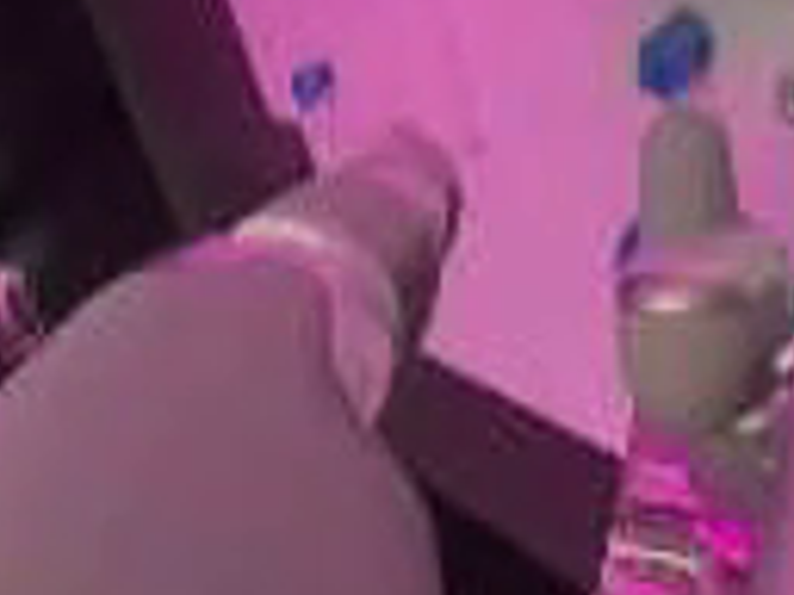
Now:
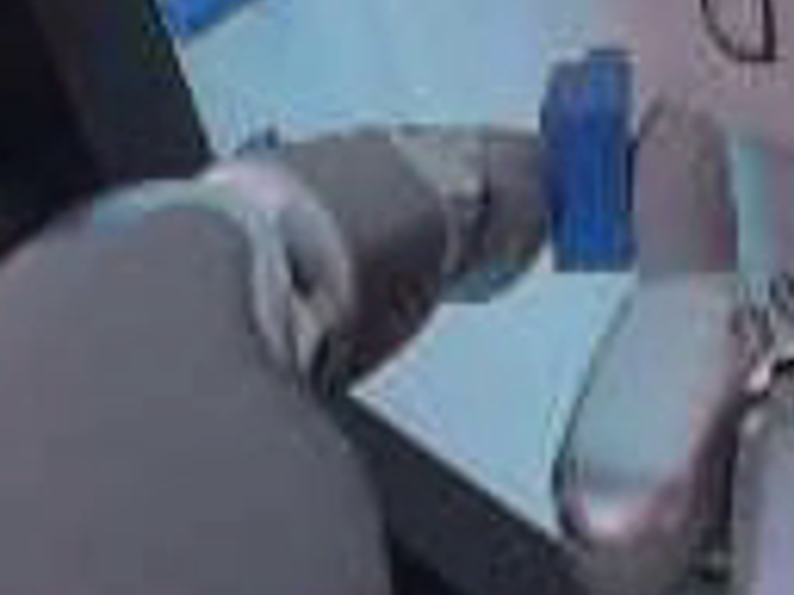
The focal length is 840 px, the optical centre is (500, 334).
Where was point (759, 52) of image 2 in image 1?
out of view
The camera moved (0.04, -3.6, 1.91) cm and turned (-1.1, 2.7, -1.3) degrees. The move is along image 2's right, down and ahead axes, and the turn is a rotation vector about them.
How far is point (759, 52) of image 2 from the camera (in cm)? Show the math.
Same point in image 1: out of view, so can't triangulate
Depth: about 13.9 cm
